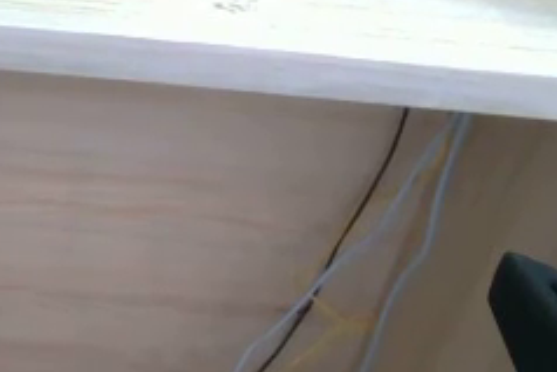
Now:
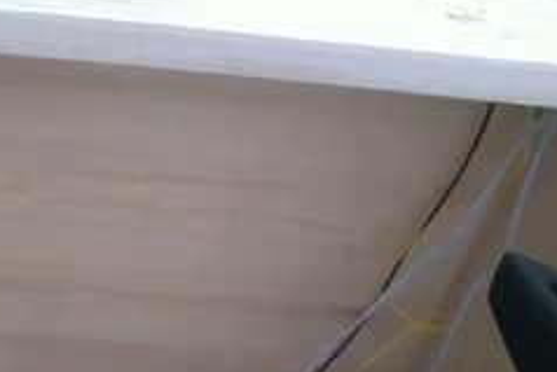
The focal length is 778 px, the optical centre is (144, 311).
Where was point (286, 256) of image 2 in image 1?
[215, 254]
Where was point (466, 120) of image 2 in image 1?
[384, 122]
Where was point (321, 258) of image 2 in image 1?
[250, 256]
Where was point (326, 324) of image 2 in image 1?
[261, 322]
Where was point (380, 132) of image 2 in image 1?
[297, 129]
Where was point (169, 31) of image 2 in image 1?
out of view
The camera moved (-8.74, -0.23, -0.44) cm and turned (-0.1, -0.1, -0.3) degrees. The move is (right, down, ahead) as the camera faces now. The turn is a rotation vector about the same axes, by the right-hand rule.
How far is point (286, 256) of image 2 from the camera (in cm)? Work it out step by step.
Same point in image 1: (215, 254)
Lens distortion: small
Corrected for the turn = (215, 254) rotated by (0.1, 0.1, 0.3) degrees = (217, 253)
Shift in x = 217 - 286 = -69 px
Pixels from centre = 217 - 144 = 73 px
Depth = (focal length * move right - pixels from centre * move ahead) / shift = (778 * (-8.74) - 73 * (-0.44)) / (-69) = (-6799.72 - (-32.12)) / (-69) = -6767.6 / (-69) = 98.1 cm
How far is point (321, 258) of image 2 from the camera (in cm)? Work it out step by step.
Same point in image 1: (250, 256)
Lens distortion: small
Corrected for the turn = (250, 256) rotated by (0.1, 0.1, 0.3) degrees = (252, 255)
Shift in x = 252 - 321 = -69 px
Pixels from centre = 252 - 144 = 108 px
Depth = (focal length * move right - pixels from centre * move ahead) / shift = (778 * (-8.74) - 108 * (-0.44)) / (-69) = (-6799.72 - (-47.52)) / (-69) = -6752.2 / (-69) = 97.9 cm
